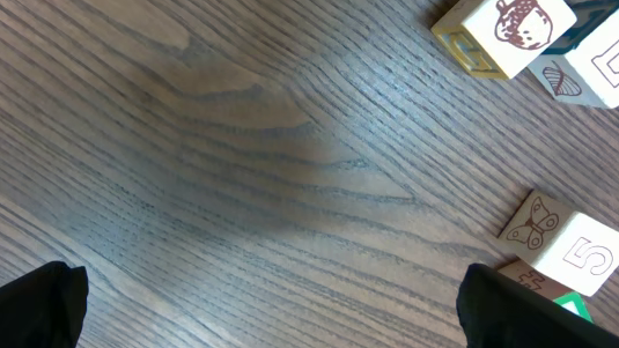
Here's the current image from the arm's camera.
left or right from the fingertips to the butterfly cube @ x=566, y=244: Right.
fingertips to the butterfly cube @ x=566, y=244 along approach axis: 5.5 centimeters.
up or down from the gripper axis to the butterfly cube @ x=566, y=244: Down.
